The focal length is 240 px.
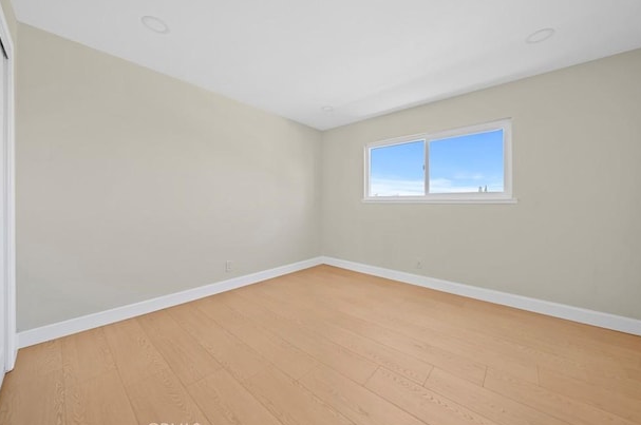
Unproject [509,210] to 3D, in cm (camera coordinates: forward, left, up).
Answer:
(262, -203, 2)

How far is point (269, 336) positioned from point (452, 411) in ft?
4.27

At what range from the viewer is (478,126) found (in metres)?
2.84

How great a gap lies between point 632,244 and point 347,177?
306cm

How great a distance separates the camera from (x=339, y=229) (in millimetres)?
4169

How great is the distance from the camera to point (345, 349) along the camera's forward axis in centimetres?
179

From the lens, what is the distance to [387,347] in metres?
1.83

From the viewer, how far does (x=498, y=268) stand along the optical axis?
2.67 meters

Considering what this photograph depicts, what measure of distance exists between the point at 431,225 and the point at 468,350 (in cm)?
165

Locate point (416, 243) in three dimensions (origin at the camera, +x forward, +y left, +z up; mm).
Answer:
(3286, -1302, -413)

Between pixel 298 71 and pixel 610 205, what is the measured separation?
308cm

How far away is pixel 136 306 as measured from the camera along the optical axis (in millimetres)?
2245

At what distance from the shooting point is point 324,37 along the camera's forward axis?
6.28 ft

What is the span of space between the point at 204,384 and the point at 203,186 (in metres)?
2.01

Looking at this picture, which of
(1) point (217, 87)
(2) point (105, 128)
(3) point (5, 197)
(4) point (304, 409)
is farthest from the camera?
(1) point (217, 87)

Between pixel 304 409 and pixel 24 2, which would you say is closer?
pixel 304 409

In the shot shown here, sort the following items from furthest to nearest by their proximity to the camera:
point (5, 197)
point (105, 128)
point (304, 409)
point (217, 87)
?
point (217, 87) → point (105, 128) → point (5, 197) → point (304, 409)

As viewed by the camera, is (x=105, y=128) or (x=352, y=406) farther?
(x=105, y=128)

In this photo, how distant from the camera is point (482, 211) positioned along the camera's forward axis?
9.15ft

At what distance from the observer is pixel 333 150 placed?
426 centimetres

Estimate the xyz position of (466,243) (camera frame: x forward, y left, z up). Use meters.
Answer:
(2.89, -1.73, -0.36)

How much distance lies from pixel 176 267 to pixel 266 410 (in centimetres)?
186

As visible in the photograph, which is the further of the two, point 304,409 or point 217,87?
point 217,87
